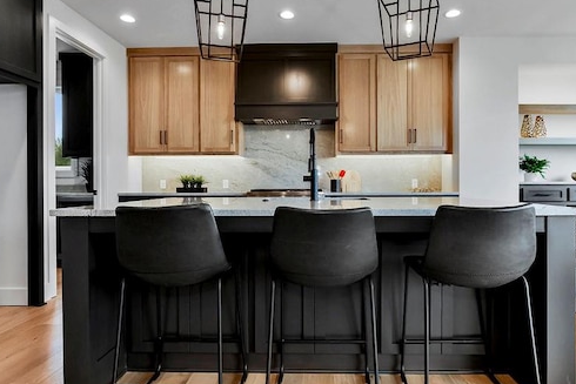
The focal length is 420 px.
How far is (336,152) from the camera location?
485 cm

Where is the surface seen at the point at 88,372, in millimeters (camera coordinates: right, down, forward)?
(-894, 815, 1942)

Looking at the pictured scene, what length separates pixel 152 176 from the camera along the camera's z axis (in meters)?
5.38

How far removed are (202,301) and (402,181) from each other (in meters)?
3.52

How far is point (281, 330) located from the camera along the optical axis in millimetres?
2185

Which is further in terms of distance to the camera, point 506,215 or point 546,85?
point 546,85

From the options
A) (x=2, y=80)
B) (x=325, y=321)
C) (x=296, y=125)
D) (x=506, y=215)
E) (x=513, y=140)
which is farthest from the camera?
(x=296, y=125)

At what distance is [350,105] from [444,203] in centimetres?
298

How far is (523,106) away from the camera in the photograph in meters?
4.72

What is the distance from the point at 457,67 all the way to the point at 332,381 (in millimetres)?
3702

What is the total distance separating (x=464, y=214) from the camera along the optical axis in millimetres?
1614

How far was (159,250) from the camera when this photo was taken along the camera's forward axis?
1722mm

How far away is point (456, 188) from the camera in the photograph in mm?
4573

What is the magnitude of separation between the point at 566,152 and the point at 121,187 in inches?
207

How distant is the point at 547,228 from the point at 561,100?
410cm

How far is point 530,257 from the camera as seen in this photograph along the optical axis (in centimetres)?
165

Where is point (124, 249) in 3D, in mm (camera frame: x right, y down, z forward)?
(-668, 235, 1761)

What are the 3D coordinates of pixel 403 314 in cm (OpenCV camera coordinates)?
(57, 60, 204)

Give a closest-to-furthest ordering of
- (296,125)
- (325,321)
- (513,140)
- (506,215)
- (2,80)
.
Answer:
1. (506,215)
2. (325,321)
3. (2,80)
4. (513,140)
5. (296,125)

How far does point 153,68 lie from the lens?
501cm

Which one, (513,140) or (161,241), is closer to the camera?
(161,241)

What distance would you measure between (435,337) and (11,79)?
336cm

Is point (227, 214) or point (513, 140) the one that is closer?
point (227, 214)
